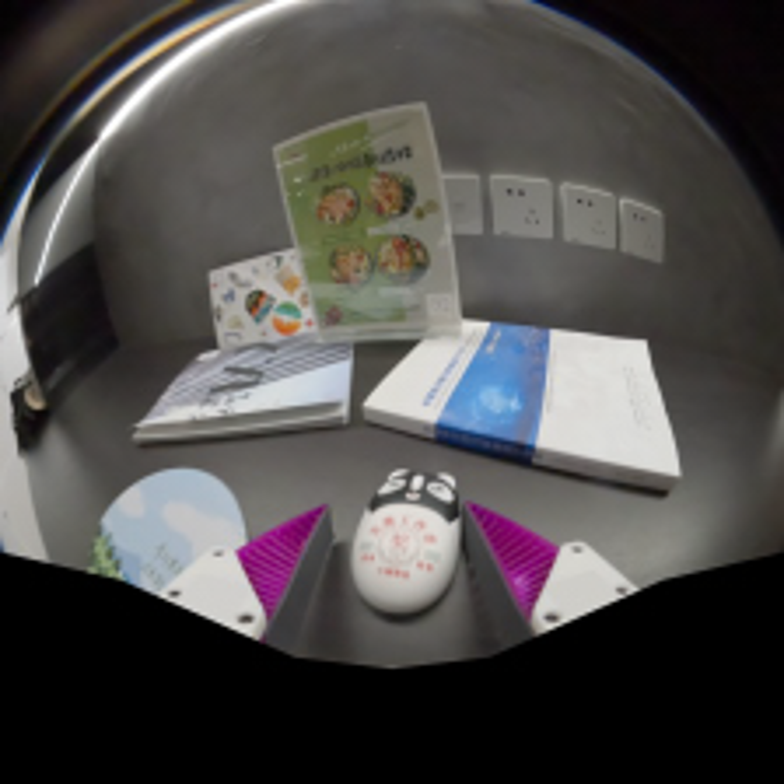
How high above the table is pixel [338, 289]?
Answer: 0.092 m.
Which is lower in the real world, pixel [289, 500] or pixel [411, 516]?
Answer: Pixel [289, 500].
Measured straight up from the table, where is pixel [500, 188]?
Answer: 0.219 m.
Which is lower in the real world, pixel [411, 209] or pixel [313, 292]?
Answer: Pixel [313, 292].
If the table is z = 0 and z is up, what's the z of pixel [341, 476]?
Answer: 0.000 m.
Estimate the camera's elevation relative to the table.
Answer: 0.188 m.
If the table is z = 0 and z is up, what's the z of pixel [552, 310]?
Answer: 0.038 m.
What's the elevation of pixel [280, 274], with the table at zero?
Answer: 0.116 m.
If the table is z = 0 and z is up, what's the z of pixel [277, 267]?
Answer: 0.128 m.
